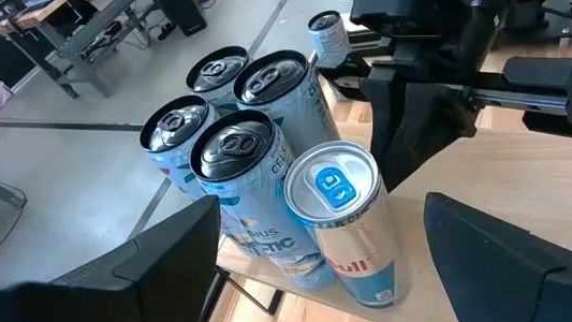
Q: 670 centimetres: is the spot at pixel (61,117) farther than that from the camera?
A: no
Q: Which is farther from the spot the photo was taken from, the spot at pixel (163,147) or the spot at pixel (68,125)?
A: the spot at pixel (68,125)
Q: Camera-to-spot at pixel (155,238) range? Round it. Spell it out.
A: eight centimetres
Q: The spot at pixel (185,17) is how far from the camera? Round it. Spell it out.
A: three hundred forty-one centimetres
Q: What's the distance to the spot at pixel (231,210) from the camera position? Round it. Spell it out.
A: twenty-one centimetres
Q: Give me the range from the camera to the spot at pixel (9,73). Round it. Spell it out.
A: four hundred seven centimetres
